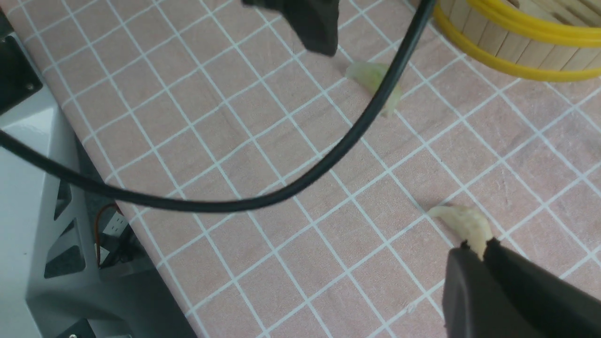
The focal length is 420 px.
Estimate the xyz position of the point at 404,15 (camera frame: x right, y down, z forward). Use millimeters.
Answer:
(94, -158, 420)

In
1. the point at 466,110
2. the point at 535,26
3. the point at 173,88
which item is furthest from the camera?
the point at 173,88

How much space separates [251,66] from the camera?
42.7 cm

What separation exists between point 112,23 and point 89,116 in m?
0.113

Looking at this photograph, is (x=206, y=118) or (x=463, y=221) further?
(x=206, y=118)

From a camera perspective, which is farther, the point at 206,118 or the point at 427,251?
the point at 206,118

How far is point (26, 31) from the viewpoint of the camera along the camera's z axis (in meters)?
0.473

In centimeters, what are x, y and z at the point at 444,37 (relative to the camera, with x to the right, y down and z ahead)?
(12.8, -13.2, 40.7)

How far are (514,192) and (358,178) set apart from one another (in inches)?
5.06

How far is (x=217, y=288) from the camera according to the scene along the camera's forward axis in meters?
0.359

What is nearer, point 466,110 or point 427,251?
point 427,251

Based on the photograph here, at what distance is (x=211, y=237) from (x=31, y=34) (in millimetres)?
322

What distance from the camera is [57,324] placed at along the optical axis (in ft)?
1.619

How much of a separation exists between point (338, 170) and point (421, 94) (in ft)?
0.346

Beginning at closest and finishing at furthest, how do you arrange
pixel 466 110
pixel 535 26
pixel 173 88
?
pixel 535 26
pixel 466 110
pixel 173 88

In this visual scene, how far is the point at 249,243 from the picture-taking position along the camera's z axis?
0.368 meters

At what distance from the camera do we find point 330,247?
1.178 ft

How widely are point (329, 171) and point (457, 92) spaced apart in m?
0.137

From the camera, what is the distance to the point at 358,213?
36.6 centimetres

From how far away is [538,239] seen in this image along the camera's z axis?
0.342 metres

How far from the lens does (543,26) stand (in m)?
0.327

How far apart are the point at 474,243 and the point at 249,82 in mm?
253

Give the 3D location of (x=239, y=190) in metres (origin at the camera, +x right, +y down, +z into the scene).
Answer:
(-0.063, 0.012, 0.384)
